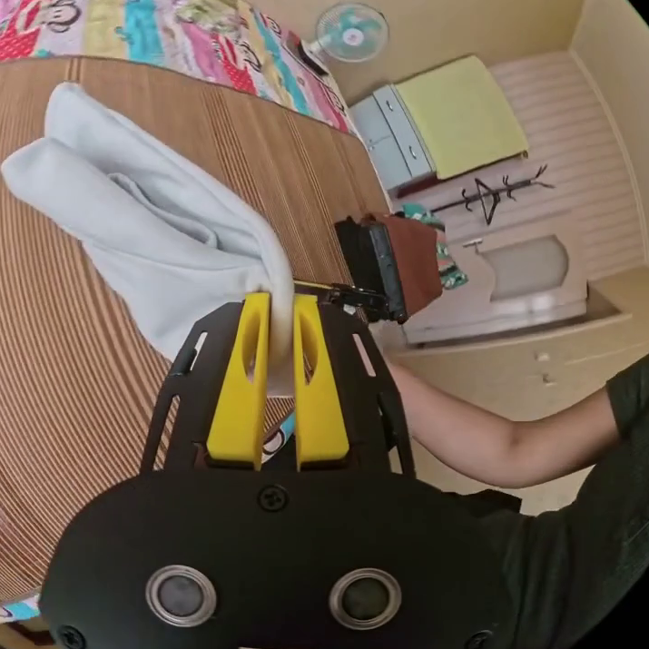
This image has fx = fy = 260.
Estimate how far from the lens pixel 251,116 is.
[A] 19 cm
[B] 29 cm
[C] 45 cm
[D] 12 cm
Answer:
C
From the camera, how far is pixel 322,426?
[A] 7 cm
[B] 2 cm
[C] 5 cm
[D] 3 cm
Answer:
A
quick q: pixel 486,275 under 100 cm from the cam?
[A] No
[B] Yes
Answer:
A
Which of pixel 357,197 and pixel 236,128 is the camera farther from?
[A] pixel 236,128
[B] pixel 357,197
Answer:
B
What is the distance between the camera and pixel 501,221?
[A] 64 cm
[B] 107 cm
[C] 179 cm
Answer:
C
